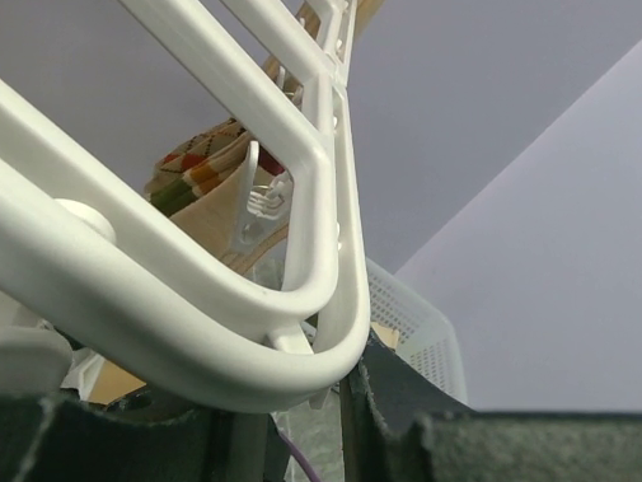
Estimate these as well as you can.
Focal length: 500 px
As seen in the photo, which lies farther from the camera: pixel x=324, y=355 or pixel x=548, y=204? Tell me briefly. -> Looks like pixel x=548, y=204.
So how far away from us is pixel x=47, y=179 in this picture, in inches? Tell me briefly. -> Approximately 2.7 inches.
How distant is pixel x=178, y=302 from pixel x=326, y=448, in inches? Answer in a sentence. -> My estimate is 25.8 inches.
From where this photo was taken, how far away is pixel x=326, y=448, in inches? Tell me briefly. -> Looks like 26.3 inches.
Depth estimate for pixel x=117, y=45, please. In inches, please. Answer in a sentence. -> Its depth is about 22.3 inches.
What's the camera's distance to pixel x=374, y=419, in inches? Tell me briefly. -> Maybe 2.5 inches.
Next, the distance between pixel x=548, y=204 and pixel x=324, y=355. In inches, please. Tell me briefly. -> Estimated: 36.4 inches.
